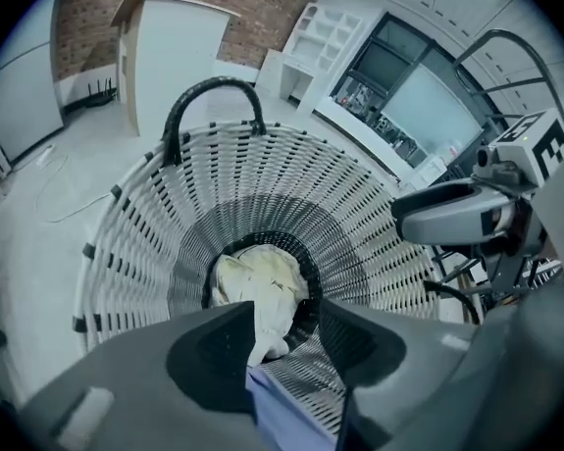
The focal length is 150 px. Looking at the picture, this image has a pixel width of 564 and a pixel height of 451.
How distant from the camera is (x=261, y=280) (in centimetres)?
34.2

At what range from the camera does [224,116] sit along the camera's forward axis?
101.2cm

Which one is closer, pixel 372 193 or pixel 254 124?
pixel 254 124

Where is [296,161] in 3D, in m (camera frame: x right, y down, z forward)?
(0.025, -0.113, 0.246)

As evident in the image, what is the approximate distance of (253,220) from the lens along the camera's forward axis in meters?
0.339

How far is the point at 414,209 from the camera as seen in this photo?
0.136 m

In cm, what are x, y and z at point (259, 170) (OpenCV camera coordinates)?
(-3.7, -9.1, 23.3)

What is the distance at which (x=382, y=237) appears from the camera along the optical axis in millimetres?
272

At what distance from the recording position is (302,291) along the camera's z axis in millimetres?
413

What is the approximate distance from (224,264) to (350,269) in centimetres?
28.9

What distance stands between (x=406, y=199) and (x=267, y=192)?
0.754ft

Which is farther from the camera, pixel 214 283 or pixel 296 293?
pixel 296 293

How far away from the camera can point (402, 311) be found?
0.636ft

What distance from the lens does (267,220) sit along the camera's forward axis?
14.31 inches

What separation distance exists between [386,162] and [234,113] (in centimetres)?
254.0

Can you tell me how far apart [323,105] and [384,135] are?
130.8 centimetres

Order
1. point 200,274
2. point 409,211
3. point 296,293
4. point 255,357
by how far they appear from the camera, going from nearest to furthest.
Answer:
point 409,211, point 255,357, point 200,274, point 296,293

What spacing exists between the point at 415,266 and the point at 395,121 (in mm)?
3227

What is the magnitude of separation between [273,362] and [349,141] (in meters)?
2.968

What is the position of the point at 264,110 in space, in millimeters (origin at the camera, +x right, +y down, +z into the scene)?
(-209, -1331, 1454)

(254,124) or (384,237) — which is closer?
(254,124)

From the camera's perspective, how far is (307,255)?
0.446 metres

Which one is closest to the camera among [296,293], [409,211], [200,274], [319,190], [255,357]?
[409,211]
